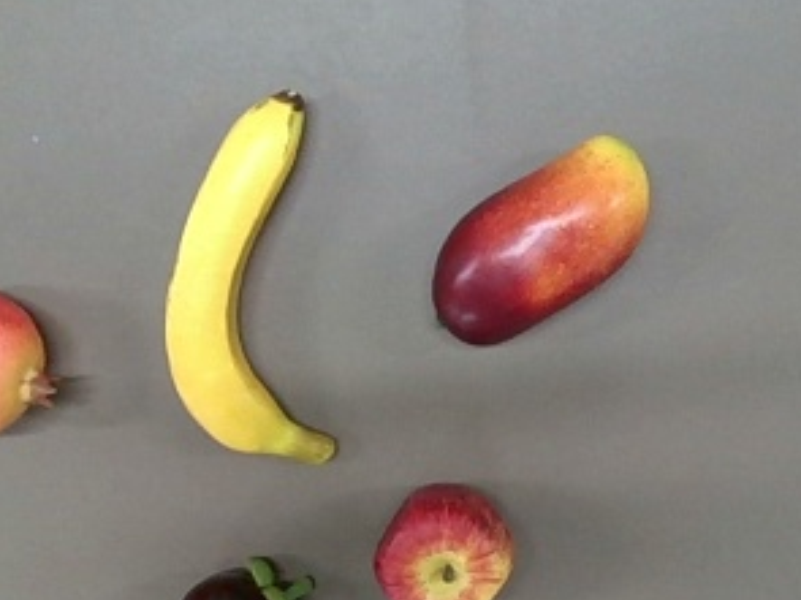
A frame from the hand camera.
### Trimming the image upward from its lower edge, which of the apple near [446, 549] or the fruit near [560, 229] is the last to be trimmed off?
the fruit

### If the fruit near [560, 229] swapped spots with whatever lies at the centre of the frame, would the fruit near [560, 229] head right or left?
left

